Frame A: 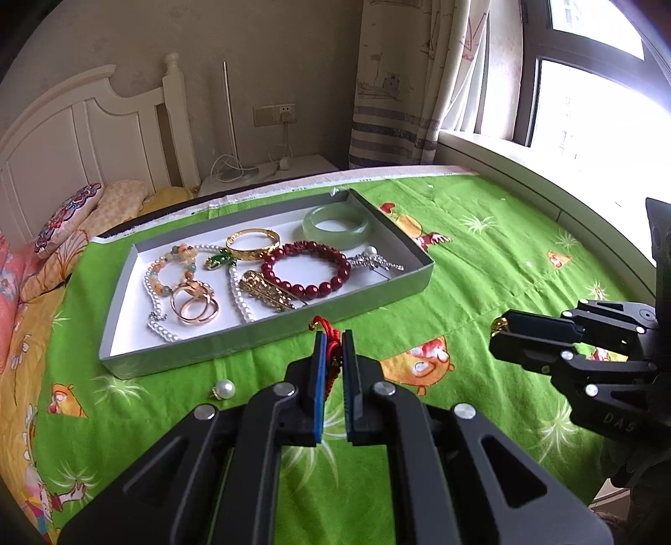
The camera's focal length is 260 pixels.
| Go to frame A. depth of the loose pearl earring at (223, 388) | 5.8 inches |
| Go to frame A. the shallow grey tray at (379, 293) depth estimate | 7.9 inches |
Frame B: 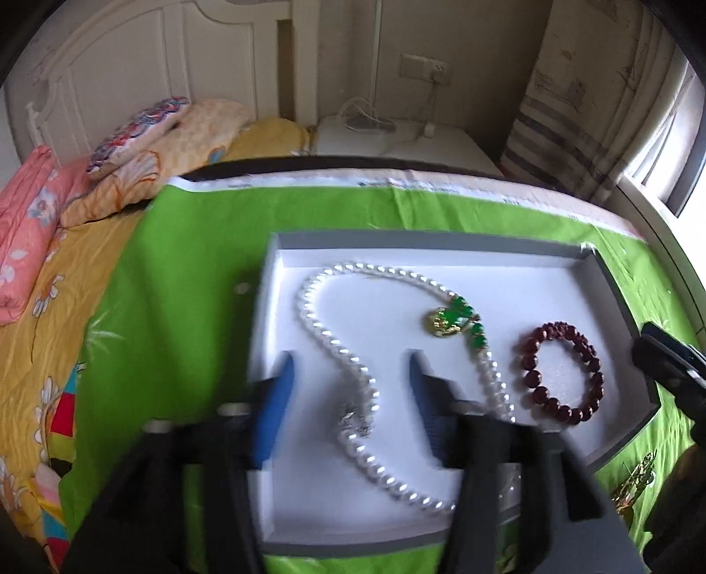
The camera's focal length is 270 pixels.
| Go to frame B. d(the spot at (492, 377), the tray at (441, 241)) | 3.7 inches |
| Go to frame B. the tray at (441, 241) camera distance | 6.9 inches |
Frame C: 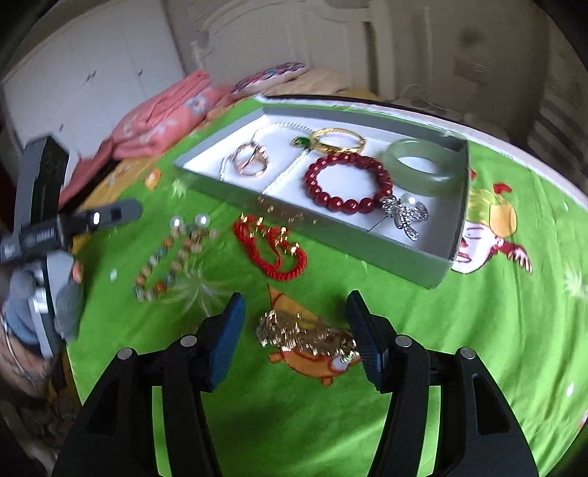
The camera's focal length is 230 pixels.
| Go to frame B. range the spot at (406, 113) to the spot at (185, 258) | 35.2 inches |
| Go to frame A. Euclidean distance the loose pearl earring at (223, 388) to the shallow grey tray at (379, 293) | 5.3 inches |
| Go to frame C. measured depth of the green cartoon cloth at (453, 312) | 4.2 inches |
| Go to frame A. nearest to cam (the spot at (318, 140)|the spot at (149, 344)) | the spot at (149, 344) |
